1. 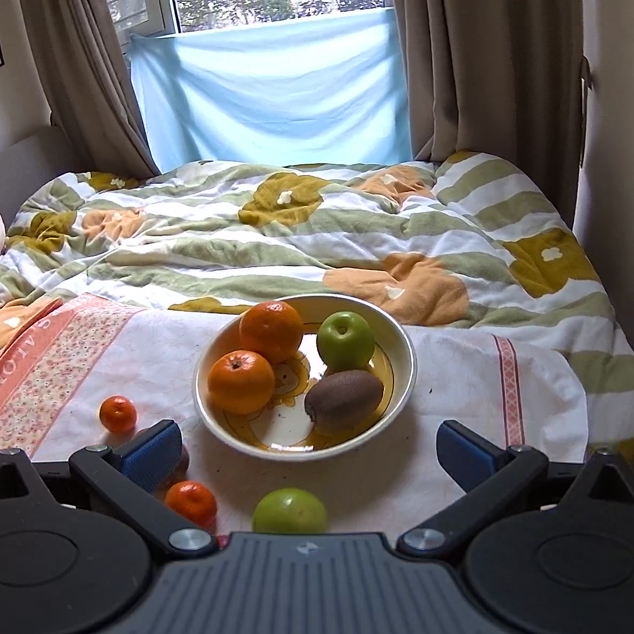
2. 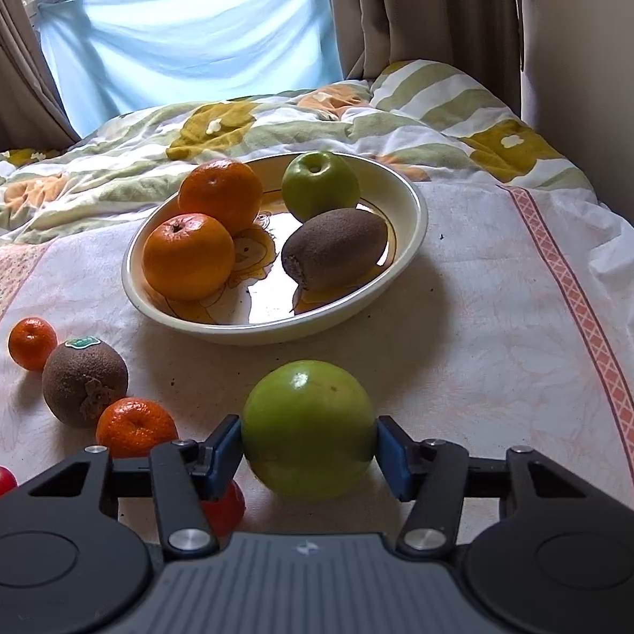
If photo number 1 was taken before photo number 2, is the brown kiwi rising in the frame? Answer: Yes.
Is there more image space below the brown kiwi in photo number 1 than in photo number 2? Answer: No.
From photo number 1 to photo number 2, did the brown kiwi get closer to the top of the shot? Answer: Yes.
